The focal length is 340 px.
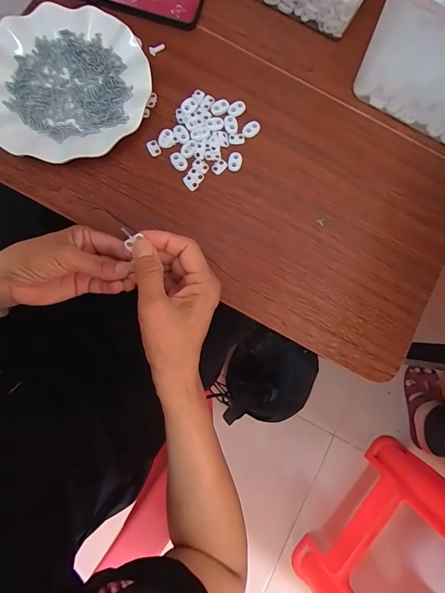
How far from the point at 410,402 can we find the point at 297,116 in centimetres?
77.1

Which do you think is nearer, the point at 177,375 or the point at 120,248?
the point at 177,375

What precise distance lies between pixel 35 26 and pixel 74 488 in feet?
1.70

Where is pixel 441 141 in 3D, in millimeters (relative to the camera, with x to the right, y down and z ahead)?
(269, -191, 396)

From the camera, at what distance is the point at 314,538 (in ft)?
2.70

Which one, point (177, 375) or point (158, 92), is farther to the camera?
point (158, 92)

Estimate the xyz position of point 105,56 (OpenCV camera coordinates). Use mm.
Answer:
(-134, -278, 376)

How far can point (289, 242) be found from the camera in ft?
1.25

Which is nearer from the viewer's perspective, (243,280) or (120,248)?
(120,248)

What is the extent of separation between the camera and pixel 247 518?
847 millimetres

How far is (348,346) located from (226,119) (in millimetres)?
296

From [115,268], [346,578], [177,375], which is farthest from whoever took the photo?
[346,578]

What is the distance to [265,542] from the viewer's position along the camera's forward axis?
2.769ft

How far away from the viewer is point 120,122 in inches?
14.43

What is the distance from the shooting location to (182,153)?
378 mm

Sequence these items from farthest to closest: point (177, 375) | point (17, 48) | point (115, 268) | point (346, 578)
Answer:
point (346, 578)
point (17, 48)
point (115, 268)
point (177, 375)

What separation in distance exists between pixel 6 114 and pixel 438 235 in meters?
0.51

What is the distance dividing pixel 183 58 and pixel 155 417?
44.4 centimetres

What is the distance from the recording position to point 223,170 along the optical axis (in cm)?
38.3

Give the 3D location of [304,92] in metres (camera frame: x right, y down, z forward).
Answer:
(0.100, -0.248, 0.390)

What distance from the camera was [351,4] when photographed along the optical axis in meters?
0.36

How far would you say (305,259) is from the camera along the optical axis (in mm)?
378

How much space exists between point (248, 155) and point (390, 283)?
222 millimetres
